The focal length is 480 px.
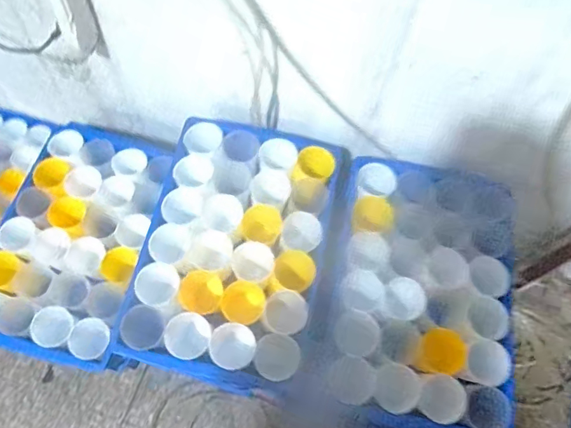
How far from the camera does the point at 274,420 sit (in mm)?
1108

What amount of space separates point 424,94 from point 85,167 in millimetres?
607

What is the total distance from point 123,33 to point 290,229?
452mm

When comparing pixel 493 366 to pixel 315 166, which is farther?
pixel 315 166

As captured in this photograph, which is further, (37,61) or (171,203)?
(37,61)

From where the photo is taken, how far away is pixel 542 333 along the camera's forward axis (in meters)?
1.034

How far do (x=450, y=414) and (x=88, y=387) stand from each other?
2.688 feet

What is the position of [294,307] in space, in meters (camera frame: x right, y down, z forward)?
(0.015, 0.154, 0.788)

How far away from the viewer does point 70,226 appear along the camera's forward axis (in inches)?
32.56

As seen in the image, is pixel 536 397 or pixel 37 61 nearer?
pixel 37 61

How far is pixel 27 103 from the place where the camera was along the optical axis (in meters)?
1.143

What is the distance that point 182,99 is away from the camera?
3.067ft

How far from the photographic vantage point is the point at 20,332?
0.754 m

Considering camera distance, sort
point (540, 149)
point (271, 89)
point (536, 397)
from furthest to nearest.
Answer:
point (536, 397) → point (271, 89) → point (540, 149)

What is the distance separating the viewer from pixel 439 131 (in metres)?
0.792

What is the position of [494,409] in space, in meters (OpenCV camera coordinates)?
(0.285, 0.267, 0.655)

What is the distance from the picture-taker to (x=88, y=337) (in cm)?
76.1

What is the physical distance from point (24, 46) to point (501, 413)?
104.1 centimetres

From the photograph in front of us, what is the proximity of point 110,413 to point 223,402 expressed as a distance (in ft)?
0.841

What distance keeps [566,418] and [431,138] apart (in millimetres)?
798

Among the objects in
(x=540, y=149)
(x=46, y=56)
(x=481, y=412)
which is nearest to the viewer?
(x=481, y=412)

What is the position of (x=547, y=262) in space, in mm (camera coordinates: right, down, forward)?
(503, 93, 920)

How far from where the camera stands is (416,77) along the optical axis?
28.34 inches
